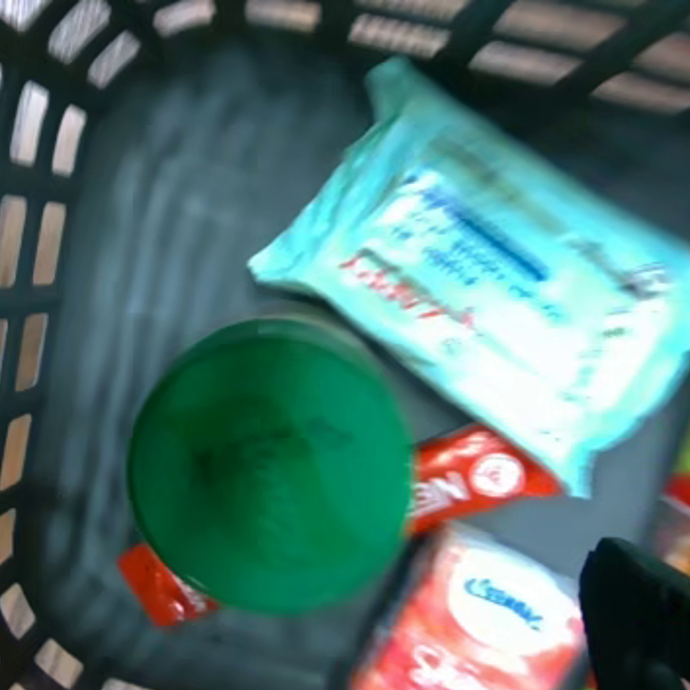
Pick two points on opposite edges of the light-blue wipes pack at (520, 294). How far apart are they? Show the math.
Actual size ≈ 12.0 cm
Edge pixels: (333, 174), (671, 392)
Apparent size = √((671 − 333)² + (392 − 174)²) = 402 px
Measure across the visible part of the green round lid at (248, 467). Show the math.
Actual size ≈ 6.3 cm
Edge pixels: (128, 467), (411, 467)
Apparent size = 411 − 128 = 283 px
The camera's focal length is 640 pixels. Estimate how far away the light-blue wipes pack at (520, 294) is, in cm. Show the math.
Distance from the camera = focal length × actual size ÷ apparent size = 640 × 12.0 ÷ 402 = 19.1 cm
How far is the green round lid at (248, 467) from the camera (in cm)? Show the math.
Distance from the camera = focal length × actual size ÷ apparent size = 640 × 6.3 ÷ 283 = 14.2 cm
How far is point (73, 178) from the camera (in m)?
0.202
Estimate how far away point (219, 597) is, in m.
0.146
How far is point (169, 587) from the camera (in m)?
0.234
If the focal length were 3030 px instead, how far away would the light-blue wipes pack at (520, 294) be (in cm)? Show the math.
Distance from the camera = focal length × actual size ÷ apparent size = 3030 × 12.0 ÷ 402 = 90.4 cm
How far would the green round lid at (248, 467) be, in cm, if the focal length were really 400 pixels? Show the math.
Distance from the camera = focal length × actual size ÷ apparent size = 400 × 6.3 ÷ 283 = 8.9 cm
